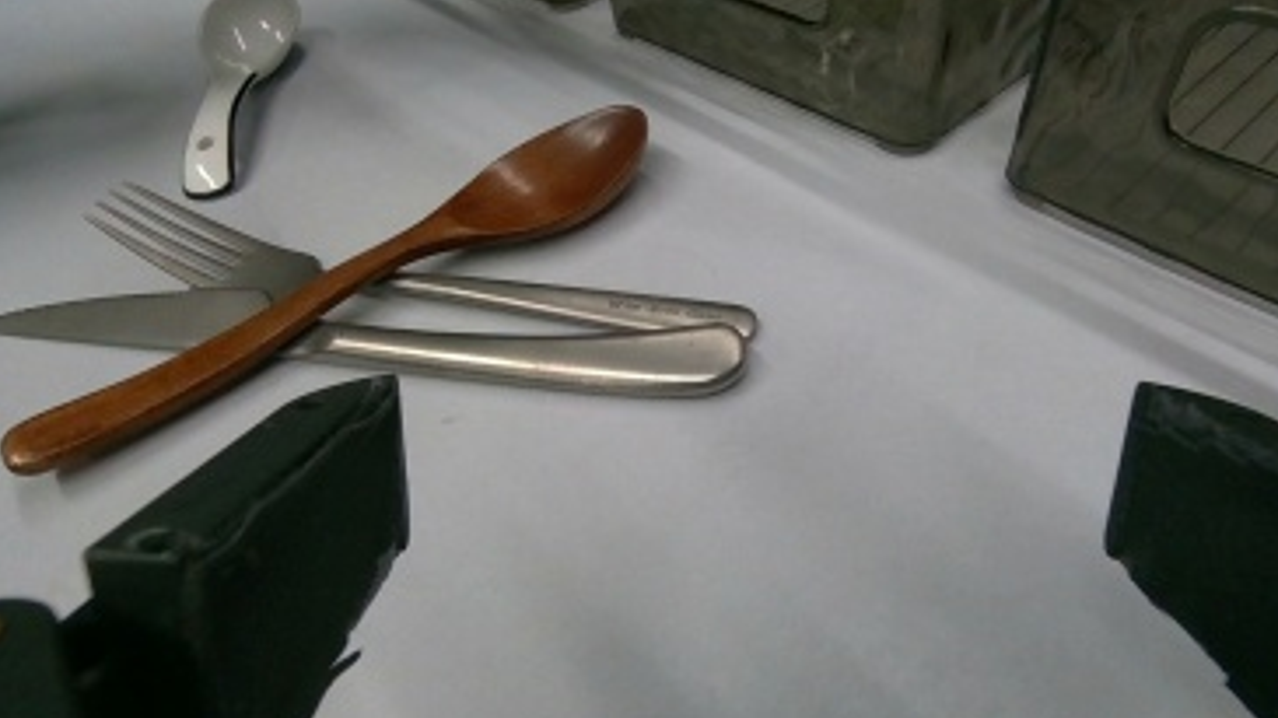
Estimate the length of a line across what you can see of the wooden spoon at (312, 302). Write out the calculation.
Physical size ≈ 17.7 cm
Edges: (5, 456), (647, 135)
Apparent size = √((647 - 5)² + (456 - 135)²) = 718 px
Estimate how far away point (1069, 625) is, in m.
0.134
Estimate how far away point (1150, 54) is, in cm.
16.5
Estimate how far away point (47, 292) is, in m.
0.234
